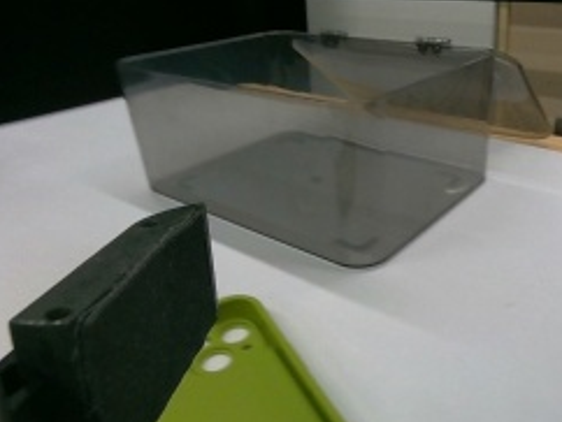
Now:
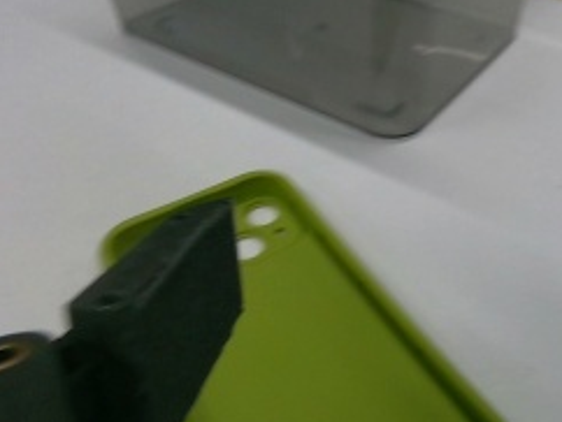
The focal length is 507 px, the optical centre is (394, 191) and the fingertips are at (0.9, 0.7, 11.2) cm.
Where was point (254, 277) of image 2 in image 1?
[217, 386]
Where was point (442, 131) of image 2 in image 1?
[408, 260]
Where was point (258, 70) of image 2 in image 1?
[253, 216]
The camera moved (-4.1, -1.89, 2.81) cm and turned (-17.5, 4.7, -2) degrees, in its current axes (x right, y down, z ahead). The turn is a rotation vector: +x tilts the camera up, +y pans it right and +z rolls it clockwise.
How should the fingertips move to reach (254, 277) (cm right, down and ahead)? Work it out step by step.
In image 1: (217, 386)
Lens distortion: small
Without the rotation = (217, 386) rotated by (17.5, -4.7, 2) degrees = (178, 219)
Shift in x = 178 − 254 = -76 px
Pixels from centre = 178 − 394 = -216 px
Depth = (focal length × move right − pixels from centre × move ahead) / shift = (507 × (-4.1) − (-216) × 2.81) / (-76) = (-2078.7 − (-606.96)) / (-76) = -1471.74 / (-76) = 19.4 cm
Right of the camera = (x − centre x) × depth / focal length = (254 − 394) × 19.4 / 507 = -5.4 cm
Down from the camera = (y − centre y) × depth / focal length = (277 − 191) × 19.4 / 507 = 3.3 cm
Offset = (right, down, depth) − fingertips = (-5.4, 3.3, 19.4) − (0.9, 0.7, 11.2) = (-6.3, 2.6, 8.2) cm
Is that point where the fingertips would close? no
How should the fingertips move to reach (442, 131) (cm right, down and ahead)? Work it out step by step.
In image 1: (408, 260)
Lens distortion: small
Without the rotation = (408, 260) rotated by (17.5, -4.7, 2) degrees = (366, 104)
Shift in x = 366 − 442 = -76 px
Pixels from centre = 366 − 394 = -28 px
Depth = (focal length × move right − pixels from centre × move ahead) / shift = (507 × (-4.1) − (-28) × 2.81) / (-76) = (-2078.7 − (-78.68)) / (-76) = -2000.02 / (-76) = 26.3 cm
Right of the camera = (x − centre x) × depth / focal length = (442 − 394) × 26.3 / 507 = 2.5 cm
Down from the camera = (y − centre y) × depth / focal length = (131 − 191) × 26.3 / 507 = -3.1 cm
Offset = (right, down, depth) − fingertips = (2.5, -3.1, 26.3) − (0.9, 0.7, 11.2) = (1.6, -3.8, 15.1) cm
Is that point where the fingertips would close? no
